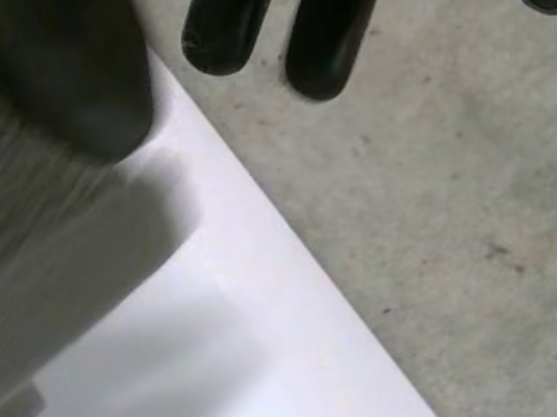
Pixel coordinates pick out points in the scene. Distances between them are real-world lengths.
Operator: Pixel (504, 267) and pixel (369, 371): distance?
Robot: Approx. 11.9 cm
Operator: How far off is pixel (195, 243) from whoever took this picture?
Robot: Approx. 37.9 cm
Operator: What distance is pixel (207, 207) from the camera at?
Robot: Approx. 42.1 cm
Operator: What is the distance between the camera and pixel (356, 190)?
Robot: Approx. 49.7 cm
